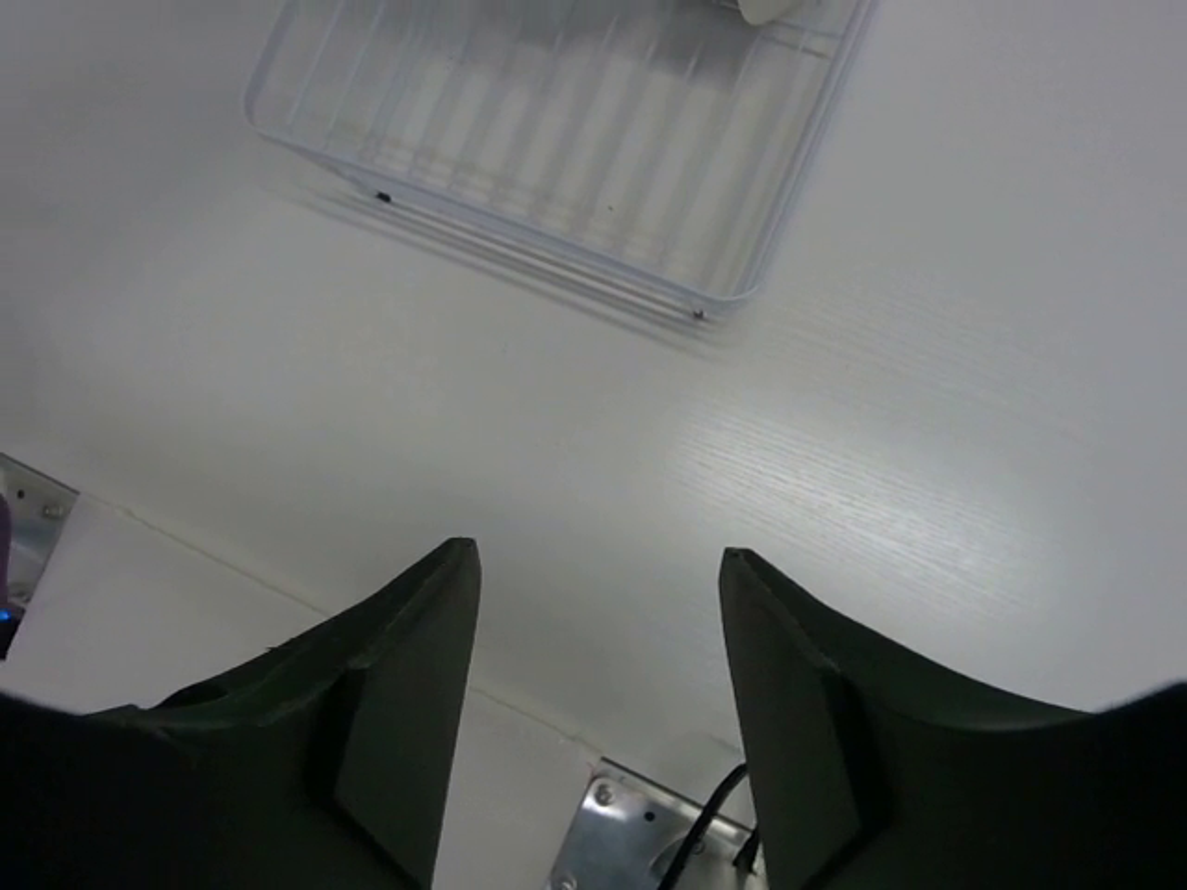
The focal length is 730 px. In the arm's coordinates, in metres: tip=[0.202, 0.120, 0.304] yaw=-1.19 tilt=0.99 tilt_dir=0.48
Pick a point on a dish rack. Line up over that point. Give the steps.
Dish rack: at (616, 147)
Going straight down, the gripper lands at: (674, 548)
Offset right in the picture ≈ -0.034 m
Offset up in the picture ≈ 0.267 m
Picture right, in the arm's axes = (cos(yaw), sin(yaw)) = (cos(-1.19), sin(-1.19)) = (0.372, -0.928)
Picture up, in the arm's axes = (-sin(yaw), cos(yaw)) = (0.928, 0.372)
Move = offset right × picture right + offset up × picture up = -0.034 × (0.372, -0.928) + 0.267 × (0.928, 0.372) = (0.235, 0.131) m
Target = tip + move = (0.202, 0.120) + (0.235, 0.131) = (0.437, 0.251) m
Length of the move = √(0.235² + 0.131²) = 0.269 m
Lined up before the move (within 0.02 m)? 0.269 ≥ 0.02, so no
